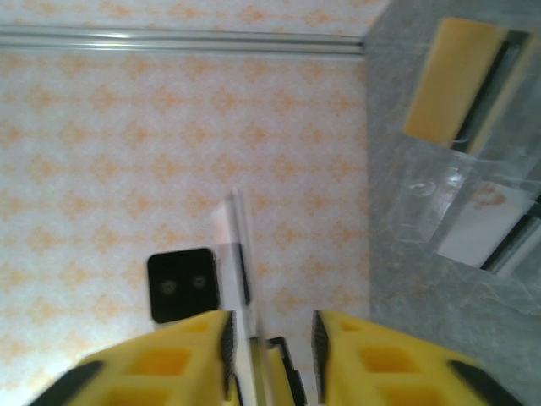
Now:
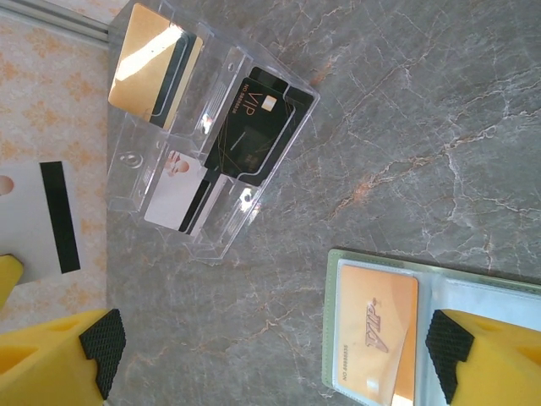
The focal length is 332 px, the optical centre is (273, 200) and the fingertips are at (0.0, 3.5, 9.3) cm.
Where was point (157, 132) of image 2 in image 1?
[459, 158]
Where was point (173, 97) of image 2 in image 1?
[487, 116]
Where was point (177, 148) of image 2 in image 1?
[488, 176]
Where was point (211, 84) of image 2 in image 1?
out of view
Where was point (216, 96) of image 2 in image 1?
out of view
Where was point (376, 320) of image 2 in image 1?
out of view
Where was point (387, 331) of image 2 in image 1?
out of view
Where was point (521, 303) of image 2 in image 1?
out of view
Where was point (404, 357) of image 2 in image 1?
out of view
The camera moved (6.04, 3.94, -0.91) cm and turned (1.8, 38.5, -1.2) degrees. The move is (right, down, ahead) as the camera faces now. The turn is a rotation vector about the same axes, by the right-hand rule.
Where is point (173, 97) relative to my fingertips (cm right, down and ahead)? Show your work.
Match in image 1: (487, 116)
Lens distortion: small
Without the rotation = (487, 116) rotated by (-1.8, -38.5, 1.2) degrees = (241, 141)
Parallax in x = 241 - 173 = 68 px
Pixels from centre = 241 - 273 = -32 px
Depth = (focal length × move right - pixels from centre × move ahead) / parallax = (332 × 6.04 - (-32) × (-0.91)) / 68 = (2005.28 - 29.12) / 68 = 1976.16 / 68 = 29.1 cm
Right of the camera ≈ -8.9 cm
Down from the camera ≈ -9.1 cm
Offset = (right, down, depth) - fingertips = (-8.9, -9.1, 29.1) - (0.0, 3.5, 9.3) = (-8.9, -12.6, 19.8) cm
If I closed now, would that point be between the fingertips? no
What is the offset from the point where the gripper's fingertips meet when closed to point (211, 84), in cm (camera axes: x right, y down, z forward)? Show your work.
Match in image 1: out of view, so can't triangulate
Estimated depth ≈ 26.6 cm
Right of the camera = (x - centre x) × depth / focal length = (211 - 273) × 26.6 / 332 = -5.0 cm
Down from the camera = (y - centre y) × depth / focal length = (84 - 200) × 26.6 / 332 = -9.3 cm
Offset = (right, down, depth) - fingertips = (-5.0, -9.3, 26.6) - (0.0, 3.5, 9.3) = (-5.0, -12.8, 17.3) cm
If I closed now, would that point be between the fingertips? no
